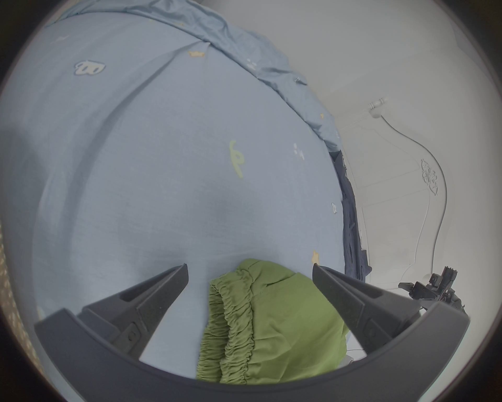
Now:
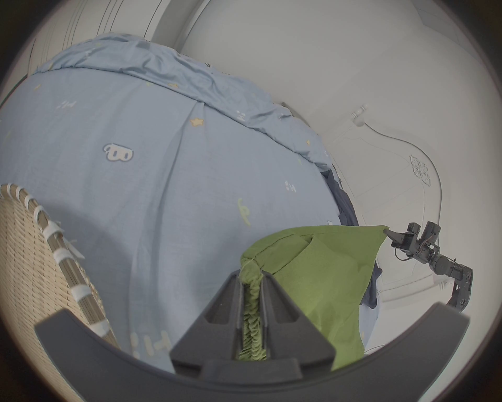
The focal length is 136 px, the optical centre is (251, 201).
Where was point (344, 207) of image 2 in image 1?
[349, 194]
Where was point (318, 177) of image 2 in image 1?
[326, 155]
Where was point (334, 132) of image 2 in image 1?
[347, 118]
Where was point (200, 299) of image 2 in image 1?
[135, 278]
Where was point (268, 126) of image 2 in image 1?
[281, 83]
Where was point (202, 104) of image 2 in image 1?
[208, 43]
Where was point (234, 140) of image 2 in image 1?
[238, 82]
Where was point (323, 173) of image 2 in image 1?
[331, 153]
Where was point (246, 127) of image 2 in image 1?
[255, 77]
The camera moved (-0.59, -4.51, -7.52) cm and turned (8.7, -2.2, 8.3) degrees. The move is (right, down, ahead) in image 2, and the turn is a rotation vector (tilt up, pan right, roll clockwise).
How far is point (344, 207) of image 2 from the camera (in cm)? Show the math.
Match in image 1: (349, 194)
Lens distortion: too large to triangulate
Depth ≈ 58.9 cm
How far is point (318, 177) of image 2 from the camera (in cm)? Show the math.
Match in image 1: (326, 155)
Lens distortion: too large to triangulate
Depth ≈ 61.3 cm
